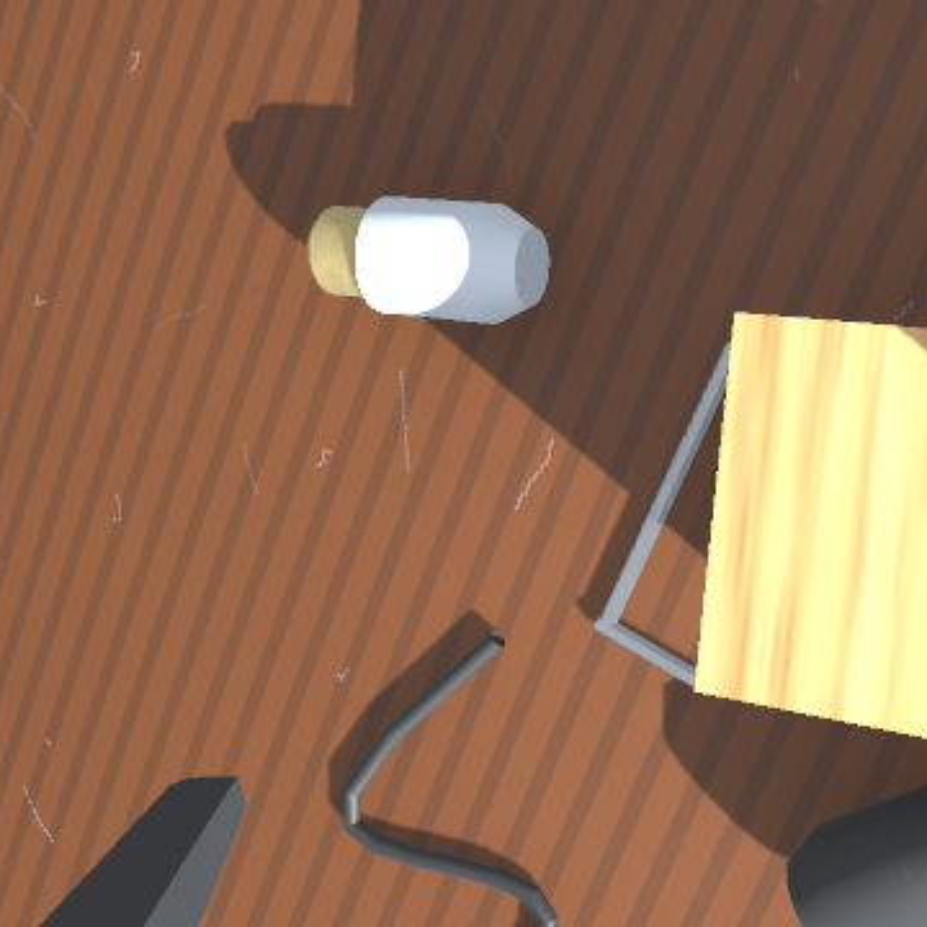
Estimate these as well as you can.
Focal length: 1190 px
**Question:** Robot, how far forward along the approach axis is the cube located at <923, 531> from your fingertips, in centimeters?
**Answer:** Approximately 5.2 cm

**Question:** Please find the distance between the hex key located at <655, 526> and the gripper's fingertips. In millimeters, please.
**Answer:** Approximately 113 mm

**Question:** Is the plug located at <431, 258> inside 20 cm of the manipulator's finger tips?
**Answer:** Yes

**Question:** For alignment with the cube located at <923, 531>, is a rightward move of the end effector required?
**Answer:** Yes

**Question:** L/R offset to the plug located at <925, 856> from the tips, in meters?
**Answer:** 0.037 m to the right

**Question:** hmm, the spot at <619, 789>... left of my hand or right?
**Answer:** Left

